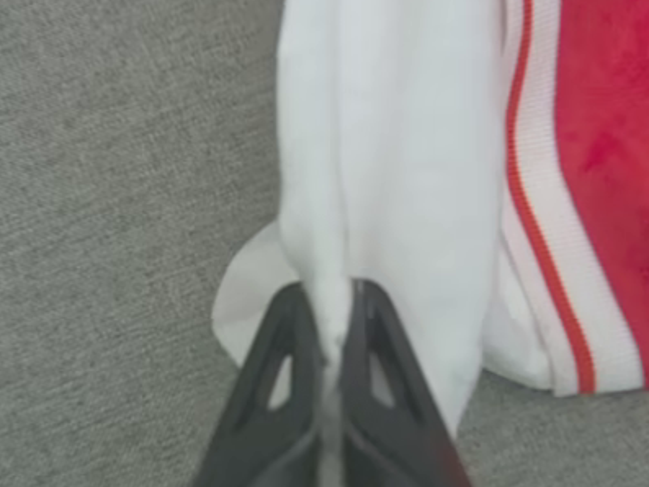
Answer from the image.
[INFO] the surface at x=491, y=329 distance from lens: 6.3 in
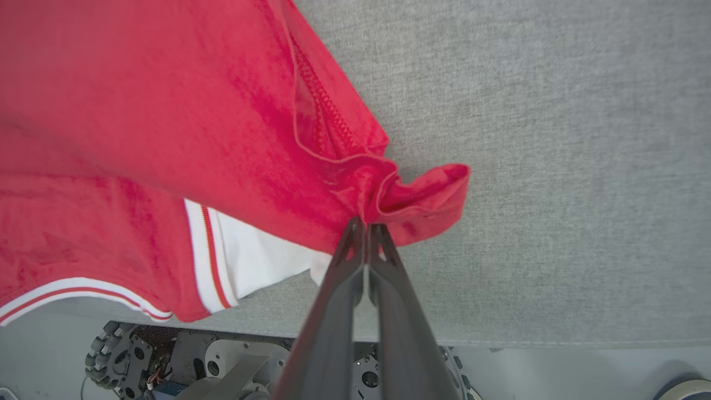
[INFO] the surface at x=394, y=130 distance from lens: 5.4 in
